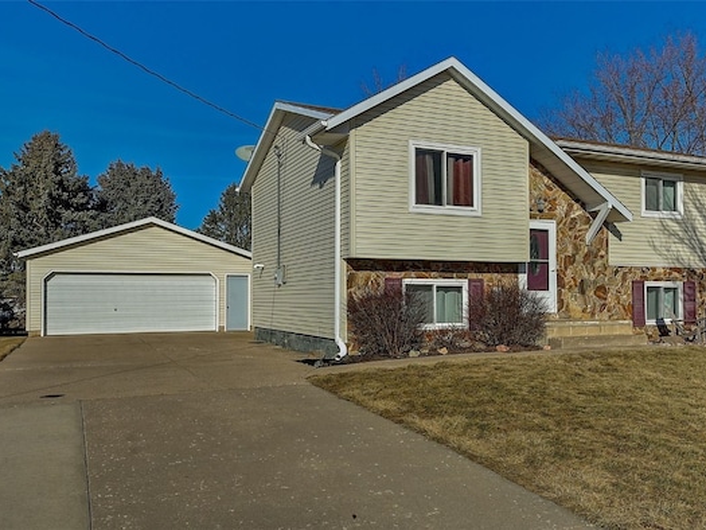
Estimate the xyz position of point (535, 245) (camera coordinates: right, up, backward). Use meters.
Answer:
(4.35, 0.46, -14.68)

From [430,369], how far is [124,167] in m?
48.1

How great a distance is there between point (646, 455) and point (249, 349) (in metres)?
11.1

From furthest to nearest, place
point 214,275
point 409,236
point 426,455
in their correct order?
point 214,275
point 409,236
point 426,455

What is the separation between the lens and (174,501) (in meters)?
4.47

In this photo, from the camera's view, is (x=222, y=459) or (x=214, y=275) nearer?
(x=222, y=459)

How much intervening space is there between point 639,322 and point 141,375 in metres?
11.9

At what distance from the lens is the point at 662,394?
800 cm

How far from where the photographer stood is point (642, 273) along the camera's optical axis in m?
15.8

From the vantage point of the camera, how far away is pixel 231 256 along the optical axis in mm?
23784

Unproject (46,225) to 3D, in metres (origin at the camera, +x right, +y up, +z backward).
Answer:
(-17.15, 2.22, -35.84)

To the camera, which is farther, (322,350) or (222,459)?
(322,350)

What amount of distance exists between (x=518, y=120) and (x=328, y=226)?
476 cm

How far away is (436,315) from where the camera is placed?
13221 mm

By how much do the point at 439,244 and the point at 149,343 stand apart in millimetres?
8909

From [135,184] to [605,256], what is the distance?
1716 inches

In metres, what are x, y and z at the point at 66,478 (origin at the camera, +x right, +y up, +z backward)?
(-2.23, -1.66, -4.99)

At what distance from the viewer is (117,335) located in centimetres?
2122

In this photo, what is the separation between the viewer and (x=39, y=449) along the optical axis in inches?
228

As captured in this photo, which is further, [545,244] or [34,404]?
[545,244]

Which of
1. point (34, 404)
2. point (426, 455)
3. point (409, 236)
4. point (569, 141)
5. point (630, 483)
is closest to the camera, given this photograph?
point (630, 483)

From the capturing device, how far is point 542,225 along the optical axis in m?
14.8

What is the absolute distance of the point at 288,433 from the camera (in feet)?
20.6
